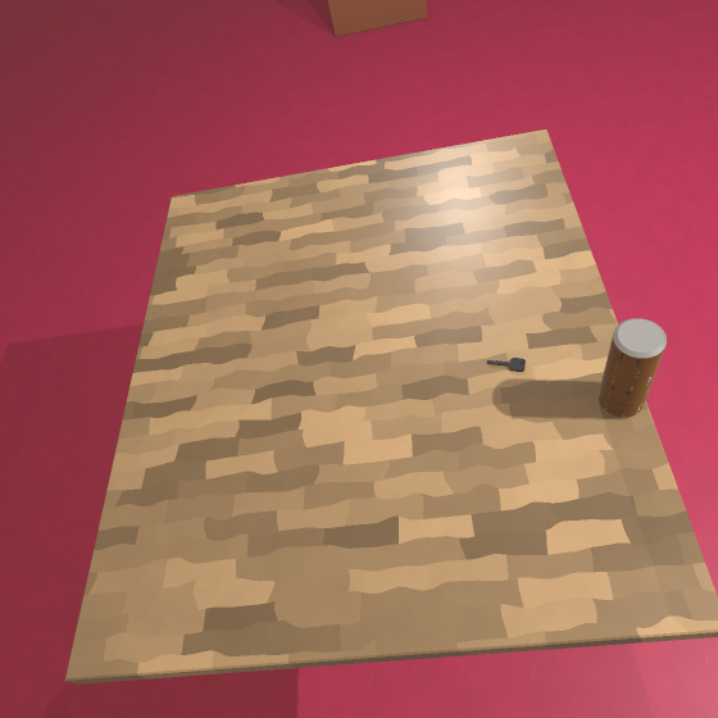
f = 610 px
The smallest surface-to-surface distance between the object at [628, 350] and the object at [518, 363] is 9.6 cm.
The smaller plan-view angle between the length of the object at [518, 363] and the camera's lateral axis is 15°.
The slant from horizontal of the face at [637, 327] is 0°.
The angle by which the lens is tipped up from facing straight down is 37°.
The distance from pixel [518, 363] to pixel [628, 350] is 18.4 cm.
